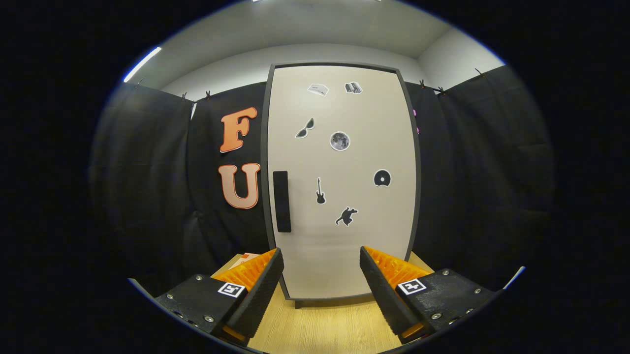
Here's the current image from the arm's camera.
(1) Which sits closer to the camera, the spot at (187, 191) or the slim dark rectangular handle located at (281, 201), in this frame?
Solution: The slim dark rectangular handle located at (281, 201).
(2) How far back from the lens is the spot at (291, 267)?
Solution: About 365mm.
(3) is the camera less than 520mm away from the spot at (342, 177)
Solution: Yes.
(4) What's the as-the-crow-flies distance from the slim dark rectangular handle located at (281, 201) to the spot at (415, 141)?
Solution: About 377mm.
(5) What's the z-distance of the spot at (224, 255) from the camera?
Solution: About 1004mm.
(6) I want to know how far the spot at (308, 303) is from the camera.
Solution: About 461mm.
